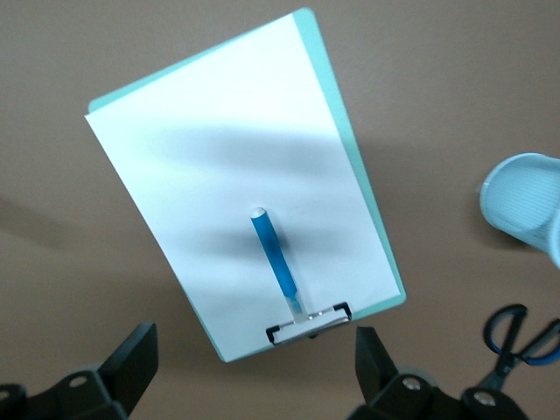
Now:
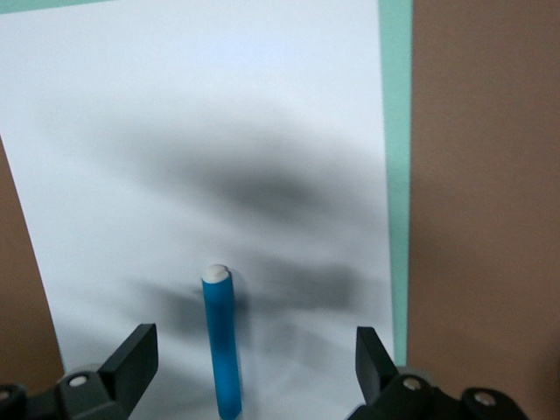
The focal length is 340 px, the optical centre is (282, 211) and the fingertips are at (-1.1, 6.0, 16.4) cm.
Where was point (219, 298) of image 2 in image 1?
[264, 226]
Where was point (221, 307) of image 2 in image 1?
[267, 230]
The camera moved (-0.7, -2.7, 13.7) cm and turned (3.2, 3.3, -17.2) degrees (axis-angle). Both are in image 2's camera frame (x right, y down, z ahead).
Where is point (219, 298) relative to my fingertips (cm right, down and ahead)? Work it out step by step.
Match in image 1: (264, 226)
Lens distortion: small
With the camera's turn undone = (264, 226) rotated by (-3.2, -3.3, 17.2) degrees = (238, 236)
Parallax in y = 236 − 298 = -62 px
Pixels from centre = 236 − 211 = 25 px
Depth = (focal length × move down − pixels from centre × move ahead) / parallax = (340 × (-2.7) − 25 × 13.7) / (-62) = (-918 − 342.5) / (-62) = -1260.5 / (-62) = 20.3 cm
Right of the camera = (x − centre x) × depth / focal length = (219 − 282) × 20.3 / 340 = -3.8 cm
Down from the camera = (y − centre y) × depth / focal length = (298 − 211) × 20.3 / 340 = 5.2 cm
Offset = (right, down, depth) − fingertips = (-3.8, 5.2, 20.3) − (-1.1, 6.0, 16.4) = (-2.7, -0.8, 3.9) cm
Would the fingertips close on that exact spot? no
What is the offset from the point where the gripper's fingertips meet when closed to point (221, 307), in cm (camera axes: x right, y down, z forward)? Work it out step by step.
Match in image 1: (267, 230)
Lens distortion: small
With the camera's turn undone = (267, 230) rotated by (-3.2, -3.3, 17.2) degrees = (240, 241)
Parallax in y = 241 − 307 = -66 px
Pixels from centre = 241 − 211 = 30 px
Depth = (focal length × move down − pixels from centre × move ahead) / parallax = (340 × (-2.7) − 30 × 13.7) / (-66) = (-918 − 411) / (-66) = -1329 / (-66) = 20.1 cm
Right of the camera = (x − centre x) × depth / focal length = (221 − 282) × 20.1 / 340 = -3.6 cm
Down from the camera = (y − centre y) × depth / focal length = (307 − 211) × 20.1 / 340 = 5.7 cm
Offset = (right, down, depth) − fingertips = (-3.6, 5.7, 20.1) − (-1.1, 6.0, 16.4) = (-2.5, -0.3, 3.7) cm
Would the fingertips close on that exact spot? no
